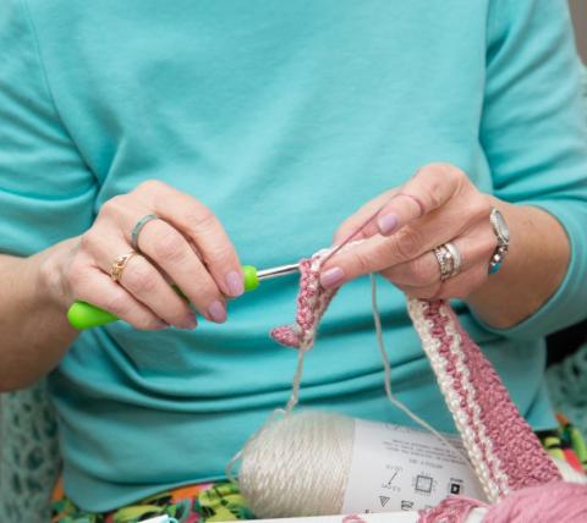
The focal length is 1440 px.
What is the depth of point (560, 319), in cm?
96.4
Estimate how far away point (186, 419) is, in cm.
93.0
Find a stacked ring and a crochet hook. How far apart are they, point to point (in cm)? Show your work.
Stacked ring: pixel (448, 260), depth ~ 81.2 cm
Crochet hook: pixel (104, 317), depth ~ 80.2 cm
Difference across the image ~ 19.5 cm
Depth difference = 81.2 - 80.2 = 1.0 cm
Total distance = sqrt(difference across the image**2 + depth difference**2) = sqrt(19.5**2 + 1.0**2) = 19.5 cm
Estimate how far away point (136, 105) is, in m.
0.921
